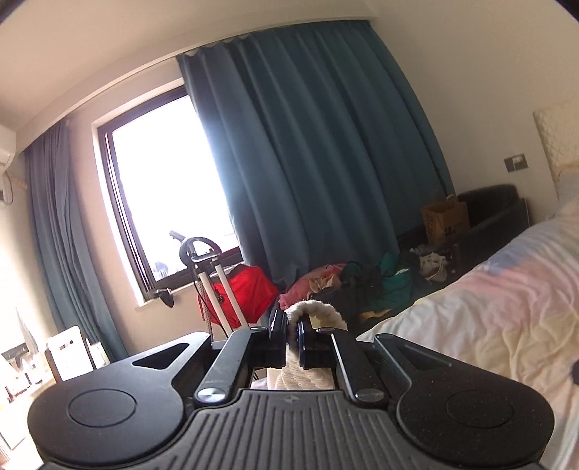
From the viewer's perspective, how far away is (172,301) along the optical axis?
154.7cm

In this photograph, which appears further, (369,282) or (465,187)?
(465,187)

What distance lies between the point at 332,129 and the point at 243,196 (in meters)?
0.712

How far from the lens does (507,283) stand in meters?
0.451

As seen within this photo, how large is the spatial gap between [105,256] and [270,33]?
194.9cm

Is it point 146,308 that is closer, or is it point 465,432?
point 465,432

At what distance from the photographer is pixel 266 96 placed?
150.9 centimetres

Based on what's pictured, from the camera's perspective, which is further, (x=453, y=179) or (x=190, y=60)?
(x=453, y=179)

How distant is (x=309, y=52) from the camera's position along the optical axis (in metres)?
1.518

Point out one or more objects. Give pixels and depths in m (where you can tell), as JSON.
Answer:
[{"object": "window", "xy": [163, 195]}, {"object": "teal curtain", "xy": [318, 163], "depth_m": 1.578}]

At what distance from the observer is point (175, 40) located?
4.282ft

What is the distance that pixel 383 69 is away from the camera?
1.595 metres

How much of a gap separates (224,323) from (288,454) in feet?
3.611

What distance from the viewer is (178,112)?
1595 mm

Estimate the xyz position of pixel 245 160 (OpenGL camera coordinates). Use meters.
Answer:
(-0.275, 0.531, -1.501)

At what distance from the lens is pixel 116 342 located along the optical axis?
4.753 feet

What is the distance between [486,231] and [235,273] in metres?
1.191

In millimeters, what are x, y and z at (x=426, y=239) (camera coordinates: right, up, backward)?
(852, 72, -1570)
